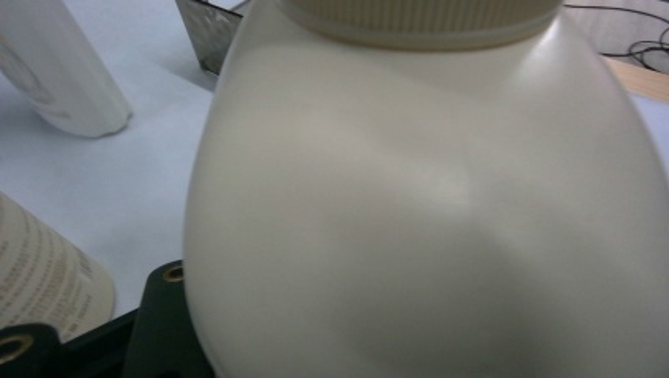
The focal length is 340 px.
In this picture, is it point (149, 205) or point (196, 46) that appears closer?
point (149, 205)

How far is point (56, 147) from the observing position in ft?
0.919

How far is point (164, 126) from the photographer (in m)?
0.294

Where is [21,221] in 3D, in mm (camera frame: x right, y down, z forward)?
(-135, 14, 147)

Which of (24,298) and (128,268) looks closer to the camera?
(24,298)

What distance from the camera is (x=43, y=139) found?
0.285 metres

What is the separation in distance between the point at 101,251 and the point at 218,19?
19.2 cm

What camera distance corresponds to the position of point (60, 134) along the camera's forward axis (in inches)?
11.37

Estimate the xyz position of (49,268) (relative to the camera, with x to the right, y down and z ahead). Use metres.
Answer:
(-0.130, 0.037, 0.156)

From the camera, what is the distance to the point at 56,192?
0.254 meters

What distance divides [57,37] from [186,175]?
0.397 ft

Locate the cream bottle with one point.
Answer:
[426,196]

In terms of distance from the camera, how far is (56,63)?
0.233 metres

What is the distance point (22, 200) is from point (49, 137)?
0.211ft

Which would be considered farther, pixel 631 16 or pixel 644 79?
pixel 631 16

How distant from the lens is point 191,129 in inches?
11.50

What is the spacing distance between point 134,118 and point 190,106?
4.8 centimetres

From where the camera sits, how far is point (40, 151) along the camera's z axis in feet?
0.909
